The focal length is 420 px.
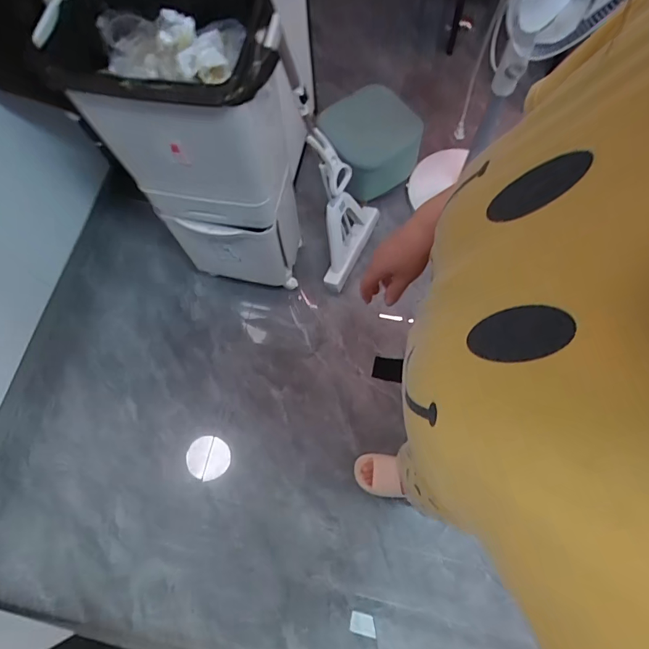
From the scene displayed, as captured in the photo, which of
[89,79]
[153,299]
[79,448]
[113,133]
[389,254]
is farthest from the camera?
[153,299]

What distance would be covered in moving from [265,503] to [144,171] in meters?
0.94

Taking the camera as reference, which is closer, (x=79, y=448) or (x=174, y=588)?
(x=174, y=588)

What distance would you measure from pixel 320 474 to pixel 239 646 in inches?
19.12

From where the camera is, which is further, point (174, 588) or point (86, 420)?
point (86, 420)

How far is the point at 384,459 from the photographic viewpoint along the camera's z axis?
1228 mm

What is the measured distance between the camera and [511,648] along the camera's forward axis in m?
1.10

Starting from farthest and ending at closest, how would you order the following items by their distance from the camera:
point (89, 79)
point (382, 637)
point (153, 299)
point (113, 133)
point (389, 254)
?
point (153, 299)
point (382, 637)
point (113, 133)
point (89, 79)
point (389, 254)

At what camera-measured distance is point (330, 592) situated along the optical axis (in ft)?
3.82

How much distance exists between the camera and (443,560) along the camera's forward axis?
1.19 metres

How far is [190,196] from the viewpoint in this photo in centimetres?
103.0

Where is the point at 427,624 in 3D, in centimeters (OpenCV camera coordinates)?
(27.5, 80.3, 113.1)

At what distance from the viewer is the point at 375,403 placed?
133.4 centimetres

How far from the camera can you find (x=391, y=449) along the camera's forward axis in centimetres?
130.7

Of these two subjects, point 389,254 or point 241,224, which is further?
point 241,224

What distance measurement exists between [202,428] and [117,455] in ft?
1.01

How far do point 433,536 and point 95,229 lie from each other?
149.4cm

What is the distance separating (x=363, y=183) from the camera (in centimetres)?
141.8

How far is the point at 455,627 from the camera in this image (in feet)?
3.69

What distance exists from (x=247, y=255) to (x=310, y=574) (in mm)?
933

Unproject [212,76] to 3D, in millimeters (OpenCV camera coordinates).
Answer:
(-210, -466, 793)

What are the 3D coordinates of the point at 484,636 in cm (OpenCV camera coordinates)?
(42.2, 82.4, 111.5)

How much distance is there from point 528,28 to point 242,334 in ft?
3.63
